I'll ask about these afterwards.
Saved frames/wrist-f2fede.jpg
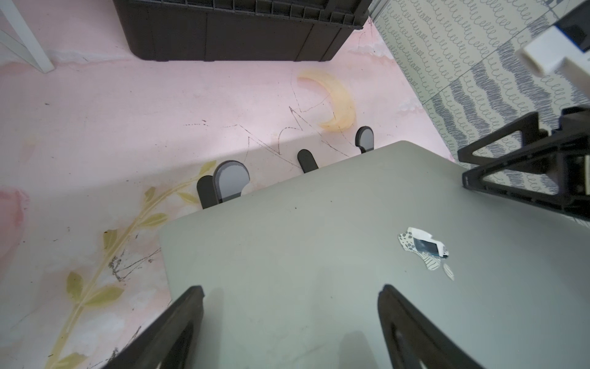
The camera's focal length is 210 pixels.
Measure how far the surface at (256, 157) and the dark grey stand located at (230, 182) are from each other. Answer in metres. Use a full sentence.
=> Between the surface at (256, 157) and the dark grey stand located at (230, 182), the distance is 0.162 m.
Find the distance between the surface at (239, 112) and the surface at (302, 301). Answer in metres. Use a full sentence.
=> The actual distance between the surface at (239, 112) and the surface at (302, 301) is close to 0.297 m.
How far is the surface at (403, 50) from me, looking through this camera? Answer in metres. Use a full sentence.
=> From the lens, the surface at (403, 50) is about 0.672 m away.
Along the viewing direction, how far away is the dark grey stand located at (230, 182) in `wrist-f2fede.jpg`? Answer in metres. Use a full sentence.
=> From the look of it, the dark grey stand located at (230, 182) in `wrist-f2fede.jpg` is 0.169 m from the camera.
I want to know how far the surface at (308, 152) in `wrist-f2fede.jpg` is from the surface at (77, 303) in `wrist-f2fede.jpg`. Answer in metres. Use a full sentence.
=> Measured in 3D, the distance from the surface at (308, 152) in `wrist-f2fede.jpg` to the surface at (77, 303) in `wrist-f2fede.jpg` is 0.327 m.
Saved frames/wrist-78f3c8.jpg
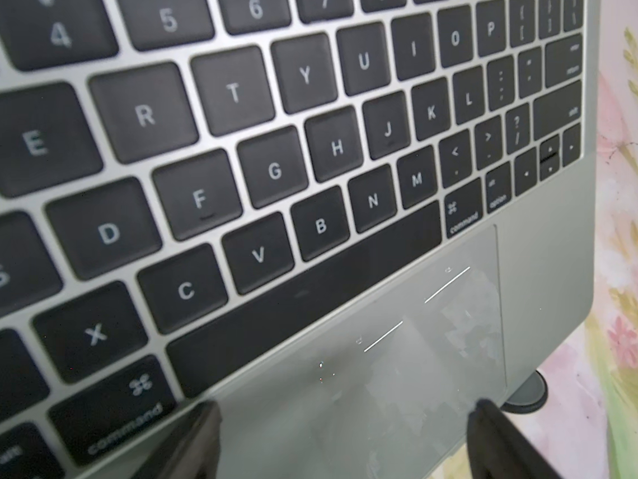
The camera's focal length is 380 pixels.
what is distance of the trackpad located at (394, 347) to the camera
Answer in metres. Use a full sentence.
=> Seen from the camera, the trackpad located at (394, 347) lies at a depth of 0.135 m.
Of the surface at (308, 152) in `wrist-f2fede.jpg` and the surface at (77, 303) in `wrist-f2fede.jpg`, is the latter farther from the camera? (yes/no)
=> No.
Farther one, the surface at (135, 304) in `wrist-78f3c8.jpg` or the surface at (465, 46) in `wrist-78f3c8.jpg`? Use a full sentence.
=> Comparing how far the surface at (135, 304) in `wrist-78f3c8.jpg` and the surface at (465, 46) in `wrist-78f3c8.jpg` are from the camera, the farther is the surface at (465, 46) in `wrist-78f3c8.jpg`.
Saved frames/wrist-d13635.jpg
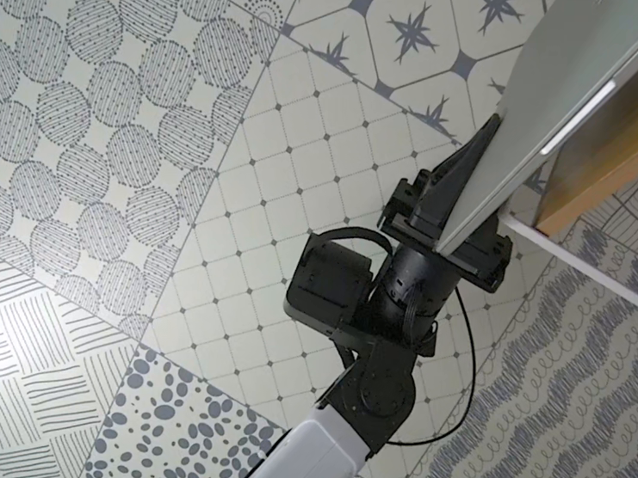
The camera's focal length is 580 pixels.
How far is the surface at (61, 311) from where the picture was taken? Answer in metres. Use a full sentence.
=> From the lens, the surface at (61, 311) is about 0.672 m away.
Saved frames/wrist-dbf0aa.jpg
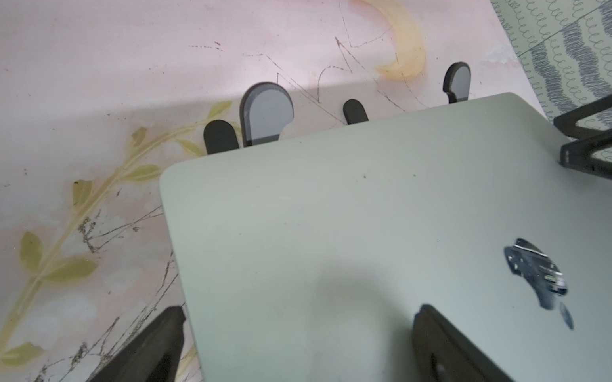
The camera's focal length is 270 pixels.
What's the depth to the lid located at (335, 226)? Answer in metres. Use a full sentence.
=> From the viewpoint of this photo, the lid located at (335, 226) is 0.120 m away.
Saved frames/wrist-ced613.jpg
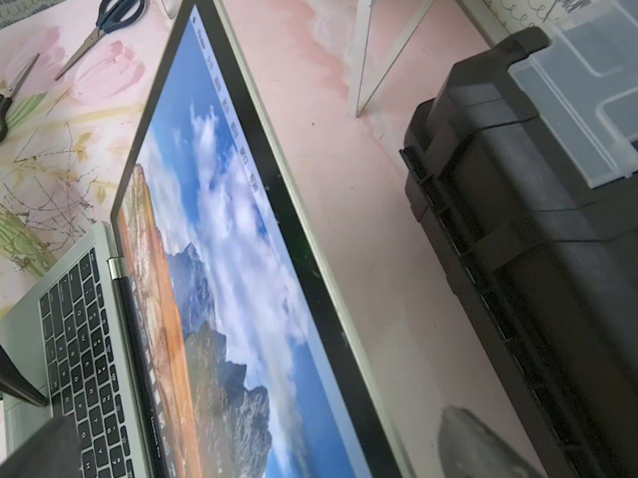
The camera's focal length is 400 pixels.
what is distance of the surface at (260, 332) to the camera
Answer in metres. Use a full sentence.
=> Looking through the camera, the surface at (260, 332) is about 0.144 m away.
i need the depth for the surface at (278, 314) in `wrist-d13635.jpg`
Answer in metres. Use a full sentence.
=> The surface at (278, 314) in `wrist-d13635.jpg` sits 0.631 m from the camera.
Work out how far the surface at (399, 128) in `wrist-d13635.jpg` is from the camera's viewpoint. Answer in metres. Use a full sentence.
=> The distance from the camera to the surface at (399, 128) in `wrist-d13635.jpg` is 0.574 m.
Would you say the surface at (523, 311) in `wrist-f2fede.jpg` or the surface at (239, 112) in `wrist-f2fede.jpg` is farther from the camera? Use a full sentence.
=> Looking at the surface at (523, 311) in `wrist-f2fede.jpg` and the surface at (239, 112) in `wrist-f2fede.jpg`, the one further back is the surface at (239, 112) in `wrist-f2fede.jpg`.
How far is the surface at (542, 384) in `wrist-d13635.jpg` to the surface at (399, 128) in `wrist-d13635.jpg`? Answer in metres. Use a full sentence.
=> Between the surface at (542, 384) in `wrist-d13635.jpg` and the surface at (399, 128) in `wrist-d13635.jpg`, the distance is 0.291 m.
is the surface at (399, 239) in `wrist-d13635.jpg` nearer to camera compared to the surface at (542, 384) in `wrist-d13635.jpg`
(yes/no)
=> Yes.
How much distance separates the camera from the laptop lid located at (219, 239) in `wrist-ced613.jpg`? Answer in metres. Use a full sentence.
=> The depth at the laptop lid located at (219, 239) in `wrist-ced613.jpg` is 0.160 m.
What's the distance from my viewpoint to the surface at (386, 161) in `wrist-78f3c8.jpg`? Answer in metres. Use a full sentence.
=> Relative to the camera, the surface at (386, 161) in `wrist-78f3c8.jpg` sits at a depth of 0.112 m.
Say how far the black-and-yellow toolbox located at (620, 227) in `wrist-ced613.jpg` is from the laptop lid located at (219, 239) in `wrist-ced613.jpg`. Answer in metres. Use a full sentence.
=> The straight-line distance between the black-and-yellow toolbox located at (620, 227) in `wrist-ced613.jpg` and the laptop lid located at (219, 239) in `wrist-ced613.jpg` is 0.198 m.
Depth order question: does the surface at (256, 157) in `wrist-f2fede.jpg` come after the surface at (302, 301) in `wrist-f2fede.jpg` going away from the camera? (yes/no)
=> Yes.
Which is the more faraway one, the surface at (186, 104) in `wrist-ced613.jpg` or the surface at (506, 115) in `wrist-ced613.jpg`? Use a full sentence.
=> Of the surface at (186, 104) in `wrist-ced613.jpg` and the surface at (506, 115) in `wrist-ced613.jpg`, the one sitting further away is the surface at (506, 115) in `wrist-ced613.jpg`.
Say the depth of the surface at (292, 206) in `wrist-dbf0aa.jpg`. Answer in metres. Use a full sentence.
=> Looking through the camera, the surface at (292, 206) in `wrist-dbf0aa.jpg` is about 0.119 m away.
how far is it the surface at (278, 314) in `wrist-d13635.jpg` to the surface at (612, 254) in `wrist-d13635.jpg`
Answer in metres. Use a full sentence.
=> The surface at (278, 314) in `wrist-d13635.jpg` and the surface at (612, 254) in `wrist-d13635.jpg` are 0.346 m apart.
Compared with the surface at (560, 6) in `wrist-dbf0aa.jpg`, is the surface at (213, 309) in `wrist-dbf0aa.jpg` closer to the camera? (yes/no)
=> Yes.
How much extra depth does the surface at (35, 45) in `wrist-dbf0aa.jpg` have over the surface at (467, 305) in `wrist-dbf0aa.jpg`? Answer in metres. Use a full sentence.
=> Subtracting the depth of the surface at (467, 305) in `wrist-dbf0aa.jpg` from that of the surface at (35, 45) in `wrist-dbf0aa.jpg` gives 0.081 m.
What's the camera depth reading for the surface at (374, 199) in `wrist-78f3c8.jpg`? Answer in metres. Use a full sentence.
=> Measured from the camera, the surface at (374, 199) in `wrist-78f3c8.jpg` is 0.114 m away.
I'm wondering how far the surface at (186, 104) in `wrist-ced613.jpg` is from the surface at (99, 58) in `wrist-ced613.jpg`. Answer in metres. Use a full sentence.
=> The direct distance between the surface at (99, 58) in `wrist-ced613.jpg` and the surface at (186, 104) in `wrist-ced613.jpg` works out to 0.423 m.
